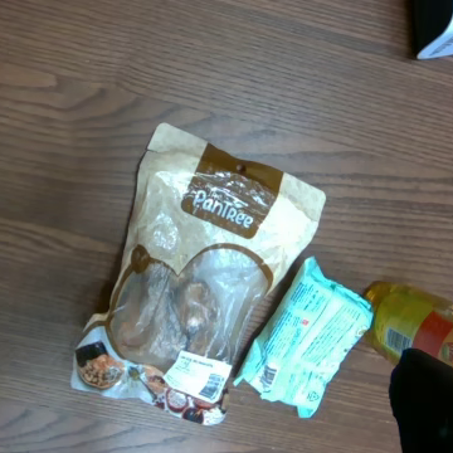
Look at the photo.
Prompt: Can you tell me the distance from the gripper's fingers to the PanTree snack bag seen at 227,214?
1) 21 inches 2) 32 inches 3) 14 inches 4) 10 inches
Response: 4) 10 inches

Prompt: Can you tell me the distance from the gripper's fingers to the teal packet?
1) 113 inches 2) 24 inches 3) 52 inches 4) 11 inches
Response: 4) 11 inches

